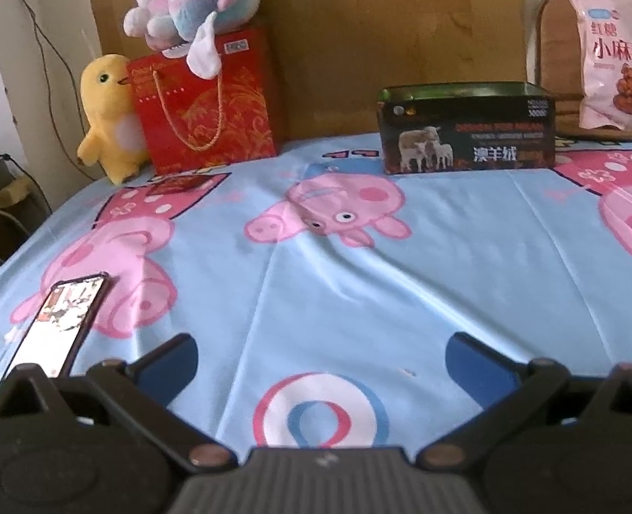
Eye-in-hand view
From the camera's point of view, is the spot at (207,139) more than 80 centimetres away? No
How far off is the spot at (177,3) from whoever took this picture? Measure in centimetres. 41.7 centimetres
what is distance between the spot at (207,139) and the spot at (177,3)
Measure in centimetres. 20.4 centimetres
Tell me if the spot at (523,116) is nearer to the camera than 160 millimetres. No
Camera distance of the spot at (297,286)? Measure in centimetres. 28.1 centimetres
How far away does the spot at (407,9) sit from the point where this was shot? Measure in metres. 0.489 metres
